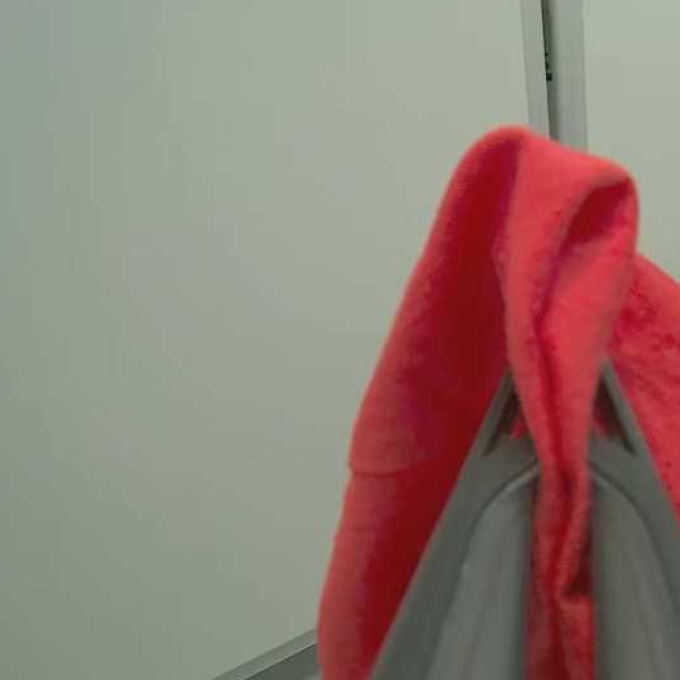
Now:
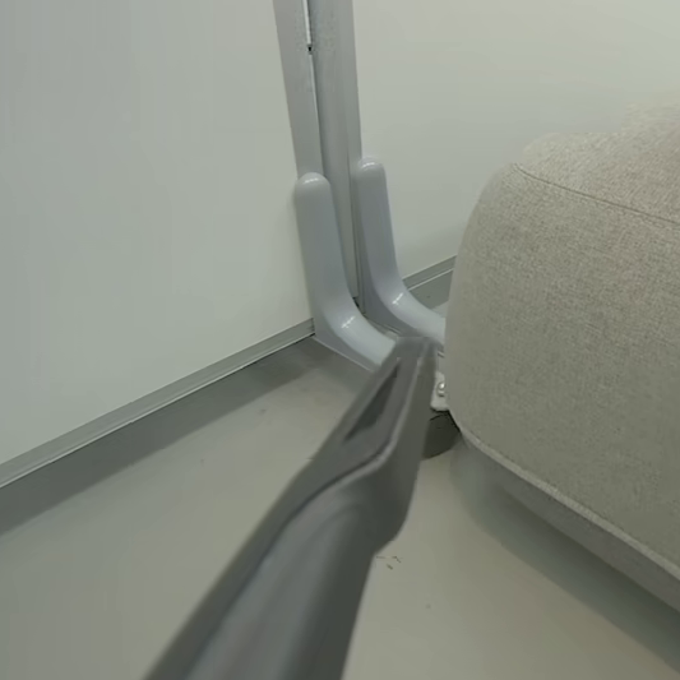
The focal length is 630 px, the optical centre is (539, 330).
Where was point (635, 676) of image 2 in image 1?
out of view
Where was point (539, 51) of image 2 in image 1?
out of view
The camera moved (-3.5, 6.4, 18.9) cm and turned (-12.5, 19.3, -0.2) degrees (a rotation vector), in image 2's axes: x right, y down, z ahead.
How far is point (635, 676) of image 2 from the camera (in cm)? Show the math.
Match in image 1: out of view, so can't triangulate
Estimated depth ~ 44.5 cm
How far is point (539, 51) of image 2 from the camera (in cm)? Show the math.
Match in image 1: out of view, so can't triangulate
Estimated depth ~ 78.2 cm
